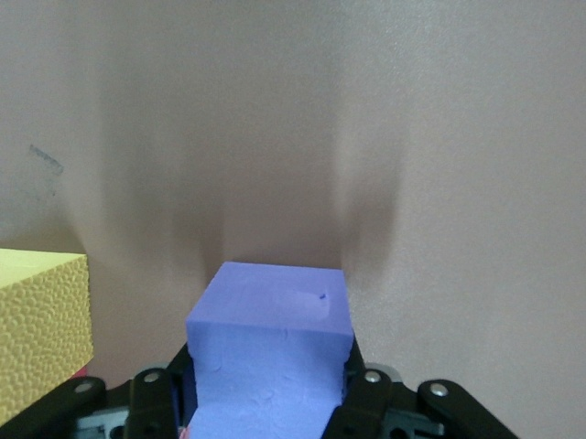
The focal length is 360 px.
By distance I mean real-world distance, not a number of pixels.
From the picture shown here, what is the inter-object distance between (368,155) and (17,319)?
16.6 centimetres

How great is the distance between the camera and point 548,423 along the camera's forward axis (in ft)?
0.609

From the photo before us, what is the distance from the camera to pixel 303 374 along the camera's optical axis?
0.405ft

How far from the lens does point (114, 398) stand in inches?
4.31

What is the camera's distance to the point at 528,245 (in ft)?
0.562

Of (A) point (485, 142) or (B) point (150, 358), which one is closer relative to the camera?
(A) point (485, 142)

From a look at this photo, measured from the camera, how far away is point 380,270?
7.01 inches

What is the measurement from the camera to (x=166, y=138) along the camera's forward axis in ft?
0.567

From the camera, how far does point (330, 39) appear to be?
0.160 m

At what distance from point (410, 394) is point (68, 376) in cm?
16.5

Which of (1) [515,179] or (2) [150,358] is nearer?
(1) [515,179]

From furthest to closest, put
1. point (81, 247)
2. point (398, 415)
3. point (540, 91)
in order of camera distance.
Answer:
1. point (81, 247)
2. point (540, 91)
3. point (398, 415)

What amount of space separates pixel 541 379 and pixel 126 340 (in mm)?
221

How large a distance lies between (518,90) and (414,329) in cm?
12.4

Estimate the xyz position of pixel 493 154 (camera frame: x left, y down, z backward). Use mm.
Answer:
(-92, -33, -165)

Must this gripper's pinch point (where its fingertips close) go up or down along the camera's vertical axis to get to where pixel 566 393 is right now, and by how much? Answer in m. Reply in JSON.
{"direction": "down", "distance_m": 0.026}

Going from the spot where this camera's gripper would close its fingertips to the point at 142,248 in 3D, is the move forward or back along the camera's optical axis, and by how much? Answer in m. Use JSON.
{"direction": "forward", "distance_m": 0.019}

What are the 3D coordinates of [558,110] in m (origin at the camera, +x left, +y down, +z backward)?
(-0.120, -0.052, -0.160)

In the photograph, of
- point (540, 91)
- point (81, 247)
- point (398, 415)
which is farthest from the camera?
point (81, 247)

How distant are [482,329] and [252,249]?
0.408 ft

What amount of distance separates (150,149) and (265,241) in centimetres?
7.3

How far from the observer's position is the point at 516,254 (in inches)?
6.79

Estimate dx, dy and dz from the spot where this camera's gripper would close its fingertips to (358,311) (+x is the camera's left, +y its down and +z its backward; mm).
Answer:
(-43, -17, -18)

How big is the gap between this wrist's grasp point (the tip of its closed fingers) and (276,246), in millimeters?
53

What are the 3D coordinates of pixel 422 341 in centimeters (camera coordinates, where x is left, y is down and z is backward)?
(-6.6, 6.1, -18.3)

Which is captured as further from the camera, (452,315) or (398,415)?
(452,315)

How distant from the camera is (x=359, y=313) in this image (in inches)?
7.19
